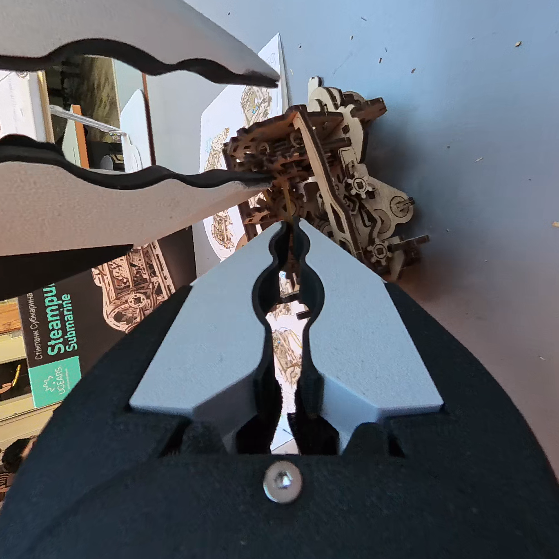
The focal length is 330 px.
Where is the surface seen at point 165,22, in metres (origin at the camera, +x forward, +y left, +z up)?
(0.088, 0.032, 0.073)

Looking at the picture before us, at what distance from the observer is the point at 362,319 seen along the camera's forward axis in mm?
84

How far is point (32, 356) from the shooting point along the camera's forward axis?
0.326 m

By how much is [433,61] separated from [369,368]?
14.2 centimetres

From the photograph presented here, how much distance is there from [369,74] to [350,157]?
2.64 inches

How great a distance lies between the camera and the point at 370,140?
0.559 ft

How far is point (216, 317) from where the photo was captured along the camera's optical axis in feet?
0.286

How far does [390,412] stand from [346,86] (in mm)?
177

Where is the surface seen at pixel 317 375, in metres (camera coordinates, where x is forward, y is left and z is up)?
(0.072, -0.009, -0.020)

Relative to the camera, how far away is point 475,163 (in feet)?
0.431

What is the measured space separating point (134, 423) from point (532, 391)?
0.480ft

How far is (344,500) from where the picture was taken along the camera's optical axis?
5.1 cm

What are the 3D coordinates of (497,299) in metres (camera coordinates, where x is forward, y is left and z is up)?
(0.136, -0.092, -0.008)

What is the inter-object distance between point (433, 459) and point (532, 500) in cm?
1.5

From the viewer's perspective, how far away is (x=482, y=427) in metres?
0.062

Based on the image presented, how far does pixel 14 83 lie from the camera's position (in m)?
0.385

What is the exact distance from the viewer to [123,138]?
0.576 metres
